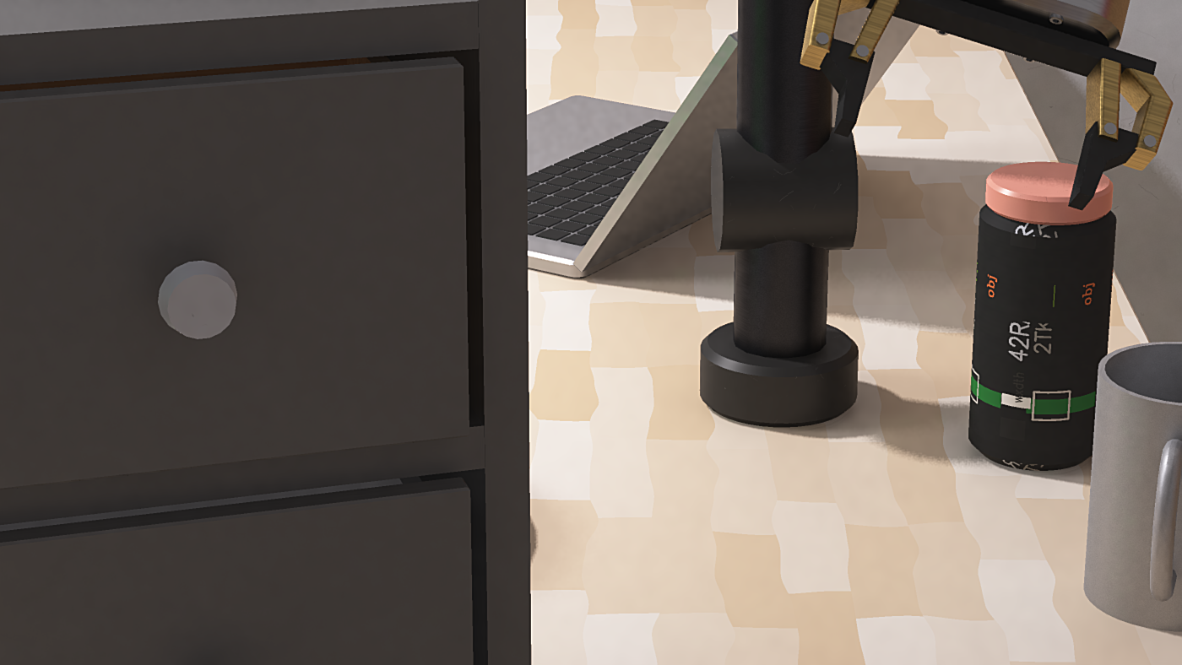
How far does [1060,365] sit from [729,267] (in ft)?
1.207

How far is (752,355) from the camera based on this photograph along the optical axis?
1564 millimetres

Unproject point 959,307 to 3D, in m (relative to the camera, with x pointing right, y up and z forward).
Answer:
(0.224, 0.015, 1.737)

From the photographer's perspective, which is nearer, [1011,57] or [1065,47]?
[1065,47]

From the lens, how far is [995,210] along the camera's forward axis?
1468 mm

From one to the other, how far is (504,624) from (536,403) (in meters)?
0.481

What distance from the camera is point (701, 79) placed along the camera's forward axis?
5.530ft

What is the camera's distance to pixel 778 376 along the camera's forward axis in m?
1.545

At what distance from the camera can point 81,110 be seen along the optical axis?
98.6cm

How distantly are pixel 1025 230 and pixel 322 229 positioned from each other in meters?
0.535

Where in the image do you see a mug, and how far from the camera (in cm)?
[1137, 488], 131.2 cm

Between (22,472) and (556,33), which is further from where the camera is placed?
(556,33)

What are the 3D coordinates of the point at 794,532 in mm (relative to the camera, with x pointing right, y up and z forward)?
(102, -100, 1430)

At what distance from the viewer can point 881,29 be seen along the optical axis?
102.6cm

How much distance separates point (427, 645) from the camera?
1096mm

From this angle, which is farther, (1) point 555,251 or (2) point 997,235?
(1) point 555,251

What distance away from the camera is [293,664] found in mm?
1082

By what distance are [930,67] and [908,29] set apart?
1.020 ft
